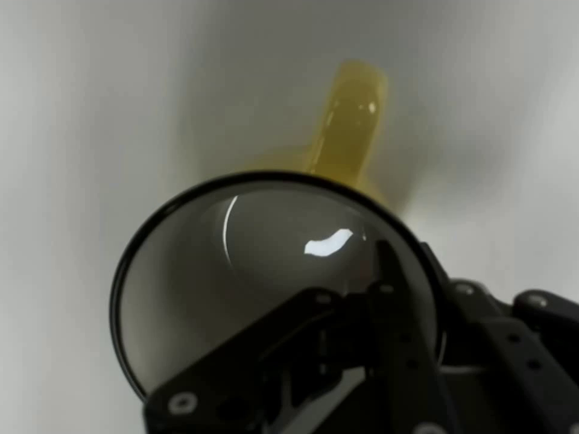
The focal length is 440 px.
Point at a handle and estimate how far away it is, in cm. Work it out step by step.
Pixel: (351, 117)
Edge pixels: (324, 114), (377, 130)
Apparent span = √((377 − 324)² + (130 − 114)²) = 55 px
Real span ≈ 2.2 cm
Distance = focal length × real span ÷ apparent span = 440 × 2.2 ÷ 55 = 17.6 cm
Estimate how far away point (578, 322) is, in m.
0.110
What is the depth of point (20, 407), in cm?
23.2
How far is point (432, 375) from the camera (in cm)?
8.6
